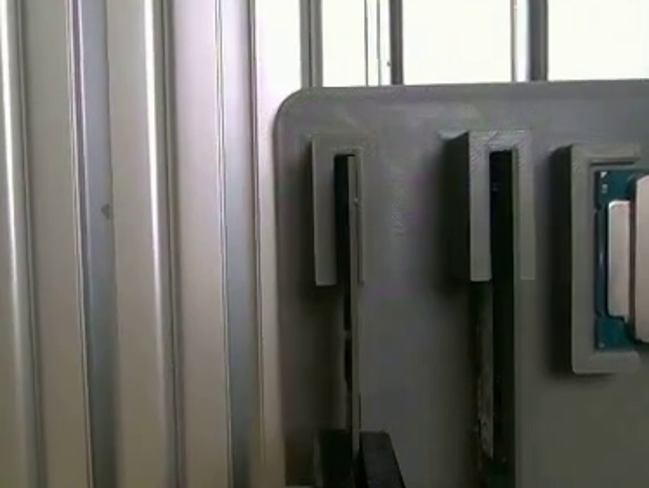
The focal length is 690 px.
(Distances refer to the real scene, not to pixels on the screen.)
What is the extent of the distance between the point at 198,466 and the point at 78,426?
0.036 m

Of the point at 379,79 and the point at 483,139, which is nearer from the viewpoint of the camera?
the point at 483,139

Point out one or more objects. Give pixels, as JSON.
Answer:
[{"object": "ram", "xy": [344, 306]}]

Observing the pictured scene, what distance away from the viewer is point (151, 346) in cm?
18.9

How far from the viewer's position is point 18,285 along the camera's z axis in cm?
18.7

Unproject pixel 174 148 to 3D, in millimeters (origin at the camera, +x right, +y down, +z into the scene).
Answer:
(-42, -26, 189)

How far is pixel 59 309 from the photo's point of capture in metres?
0.188

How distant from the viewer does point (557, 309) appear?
18.3cm

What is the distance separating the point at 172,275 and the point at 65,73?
0.207 ft

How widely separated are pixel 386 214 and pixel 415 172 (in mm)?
13

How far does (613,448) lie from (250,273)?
10.9 cm

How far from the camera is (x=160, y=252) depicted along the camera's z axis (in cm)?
18.9

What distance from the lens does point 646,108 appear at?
18.3 cm

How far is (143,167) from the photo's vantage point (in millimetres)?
188

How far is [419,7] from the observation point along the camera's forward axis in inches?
7.42

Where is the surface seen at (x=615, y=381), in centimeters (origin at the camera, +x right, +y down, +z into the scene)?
(7.8, 3.7, 18.5)

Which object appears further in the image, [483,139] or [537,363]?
[537,363]
